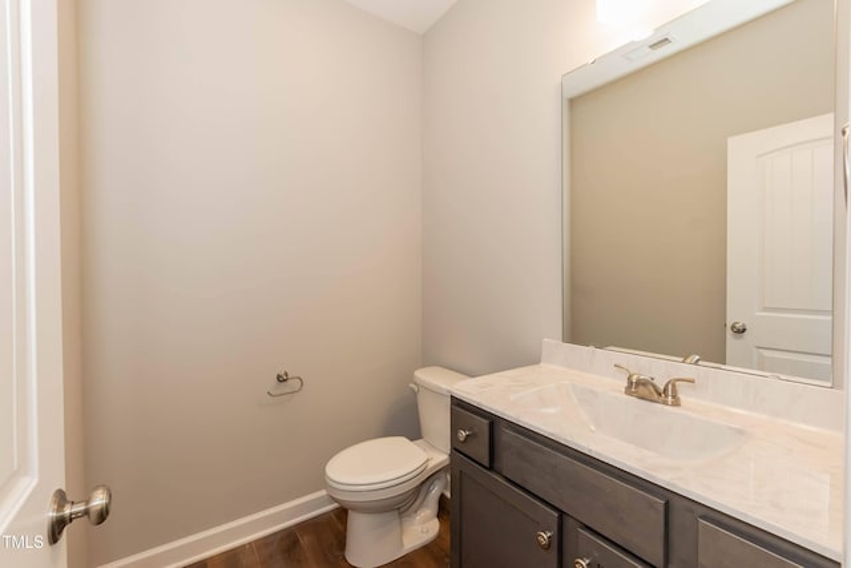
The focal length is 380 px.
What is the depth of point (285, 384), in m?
1.864
